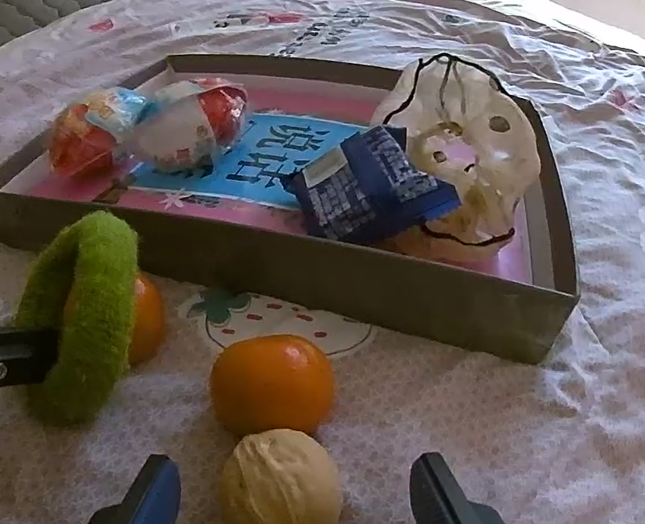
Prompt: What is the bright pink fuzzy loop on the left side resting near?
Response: The fuzzy loop is green, not pink, and it is in front of an orange fruit.

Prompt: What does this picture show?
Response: It shows a shallow box holding wrapped items on a patterned cloth, with orange fruits, a walnut and a fuzzy green loop in front of it.

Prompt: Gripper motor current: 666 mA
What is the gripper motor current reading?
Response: 666 mA

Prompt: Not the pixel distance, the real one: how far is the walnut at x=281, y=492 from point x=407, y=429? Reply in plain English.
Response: Around 54 mm.

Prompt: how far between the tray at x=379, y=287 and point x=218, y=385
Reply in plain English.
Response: Just about 71 mm.

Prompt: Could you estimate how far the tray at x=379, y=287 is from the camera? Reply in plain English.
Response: 173 mm from the camera.

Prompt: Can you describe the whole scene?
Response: A shallow open box sits on a pale, wrinkled, patterned cloth and holds colourful wrapped items, a dark blue packet and a translucent piece with dark edging. In front of it are orange fruits, a walnut and a fuzzy green loop. Dark gripper tips show at the bottom edge.

